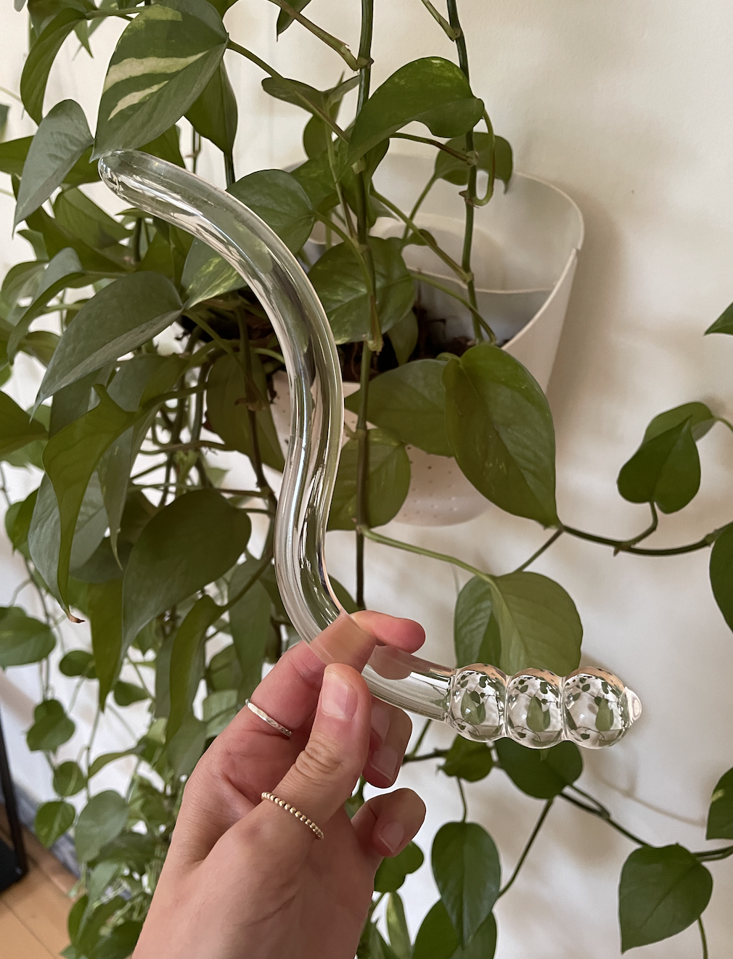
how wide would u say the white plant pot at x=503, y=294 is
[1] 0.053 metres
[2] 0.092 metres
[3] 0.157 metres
3
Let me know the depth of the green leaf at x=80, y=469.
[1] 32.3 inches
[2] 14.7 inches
2
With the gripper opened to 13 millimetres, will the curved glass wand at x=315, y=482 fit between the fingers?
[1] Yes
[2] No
2
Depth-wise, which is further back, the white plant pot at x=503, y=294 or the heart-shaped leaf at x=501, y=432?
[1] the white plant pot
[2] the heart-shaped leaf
1
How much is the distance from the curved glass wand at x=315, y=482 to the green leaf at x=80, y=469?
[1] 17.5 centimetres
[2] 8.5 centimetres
2
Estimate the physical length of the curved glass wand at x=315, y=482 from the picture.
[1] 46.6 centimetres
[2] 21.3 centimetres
2
